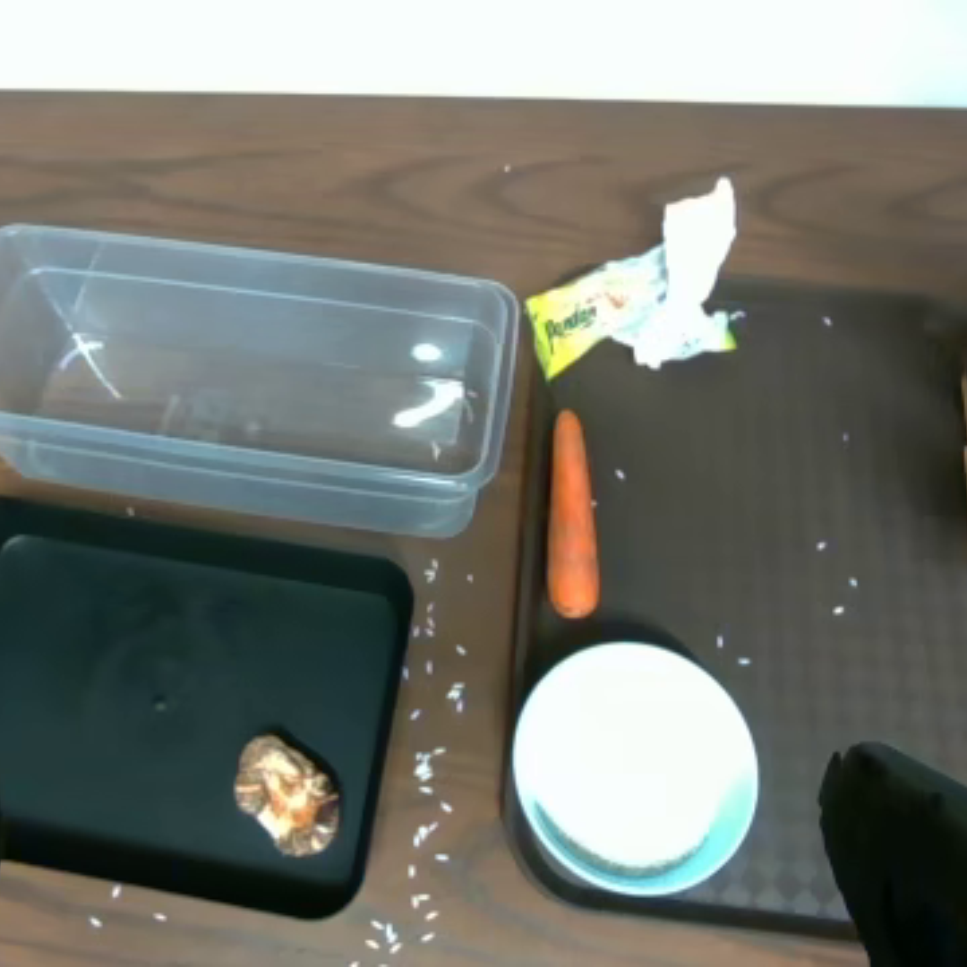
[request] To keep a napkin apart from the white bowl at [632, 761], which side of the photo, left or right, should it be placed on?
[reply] Left
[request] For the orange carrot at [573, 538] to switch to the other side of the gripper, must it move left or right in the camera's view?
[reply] Left
